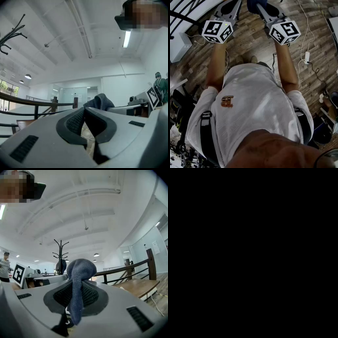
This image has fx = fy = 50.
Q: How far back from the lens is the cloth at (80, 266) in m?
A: 0.10
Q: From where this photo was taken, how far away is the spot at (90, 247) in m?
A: 6.23
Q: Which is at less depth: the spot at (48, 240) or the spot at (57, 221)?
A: spot at (57, 221)
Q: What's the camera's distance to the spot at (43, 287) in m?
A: 0.05
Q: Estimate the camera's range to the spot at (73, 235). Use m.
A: 4.16
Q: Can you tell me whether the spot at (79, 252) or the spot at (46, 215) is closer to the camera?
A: spot at (46, 215)
